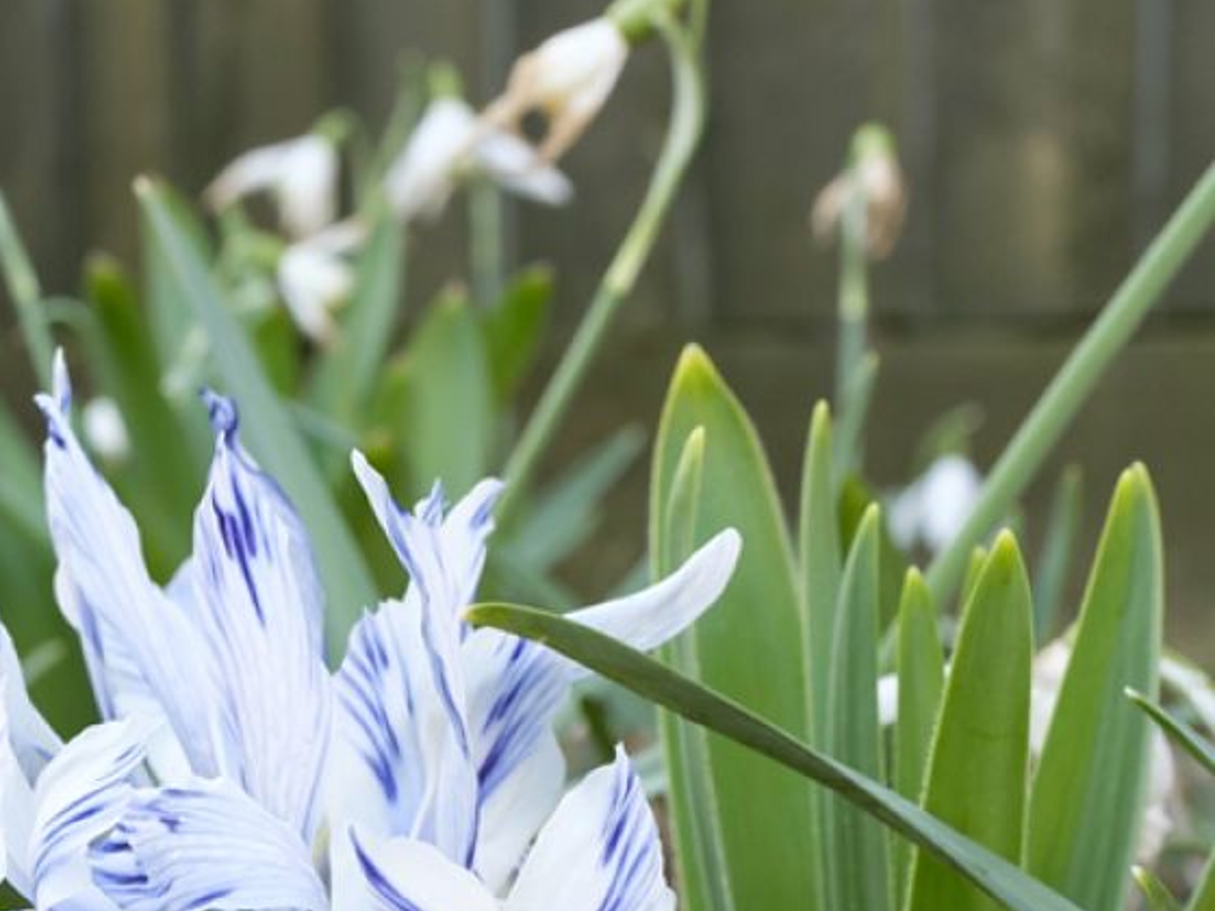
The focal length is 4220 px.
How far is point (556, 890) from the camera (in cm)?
35.5
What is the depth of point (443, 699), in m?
0.36
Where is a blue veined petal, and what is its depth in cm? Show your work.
Pixel: (261, 630)
Edges: (220, 400), (291, 825)
Size in pixels = √((291 − 220)² + (825 − 400)²) = 431 px
Real size ≈ 3.8 cm
Distance = focal length × real size ÷ size in pixels = 4220 × 3.8 ÷ 431 = 37.2 cm
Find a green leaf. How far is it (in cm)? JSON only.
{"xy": [881, 805], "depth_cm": 37.3}
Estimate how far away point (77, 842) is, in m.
0.35
